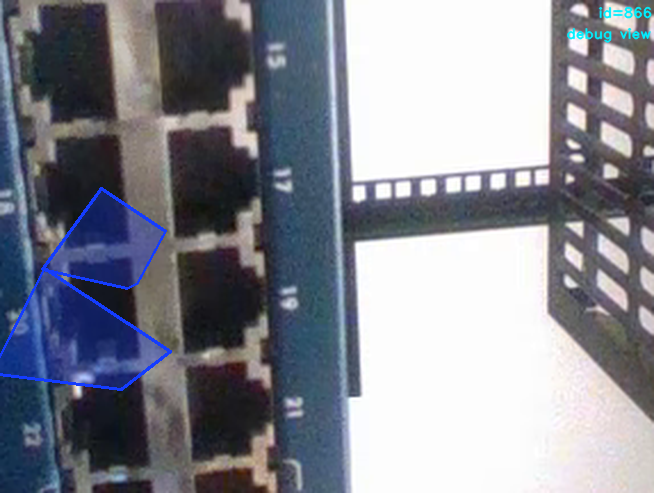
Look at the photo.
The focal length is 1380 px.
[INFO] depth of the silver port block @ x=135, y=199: 160 millimetres
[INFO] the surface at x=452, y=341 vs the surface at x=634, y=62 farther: the surface at x=452, y=341
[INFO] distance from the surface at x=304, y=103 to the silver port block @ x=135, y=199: 22 millimetres
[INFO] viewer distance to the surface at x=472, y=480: 4263 millimetres
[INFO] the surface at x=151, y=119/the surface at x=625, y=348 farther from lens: the surface at x=625, y=348
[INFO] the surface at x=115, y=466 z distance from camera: 169 millimetres
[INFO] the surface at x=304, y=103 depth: 160 millimetres
